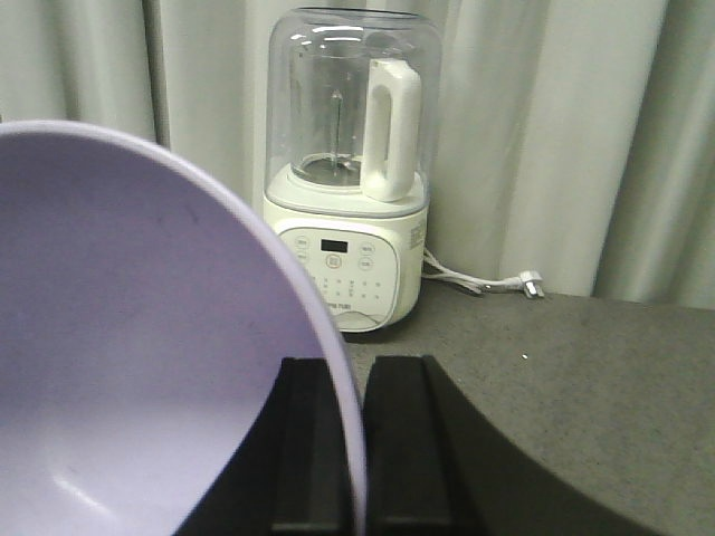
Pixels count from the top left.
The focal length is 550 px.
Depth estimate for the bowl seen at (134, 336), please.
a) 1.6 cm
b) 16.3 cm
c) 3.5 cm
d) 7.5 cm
b) 16.3 cm
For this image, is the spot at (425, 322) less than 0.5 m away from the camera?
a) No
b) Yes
a) No
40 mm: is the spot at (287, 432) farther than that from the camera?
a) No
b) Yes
b) Yes
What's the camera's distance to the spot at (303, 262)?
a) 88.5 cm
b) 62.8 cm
b) 62.8 cm
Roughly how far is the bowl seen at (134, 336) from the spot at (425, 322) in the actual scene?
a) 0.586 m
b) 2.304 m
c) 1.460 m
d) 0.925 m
a) 0.586 m
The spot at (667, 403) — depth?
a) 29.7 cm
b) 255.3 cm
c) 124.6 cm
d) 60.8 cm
d) 60.8 cm
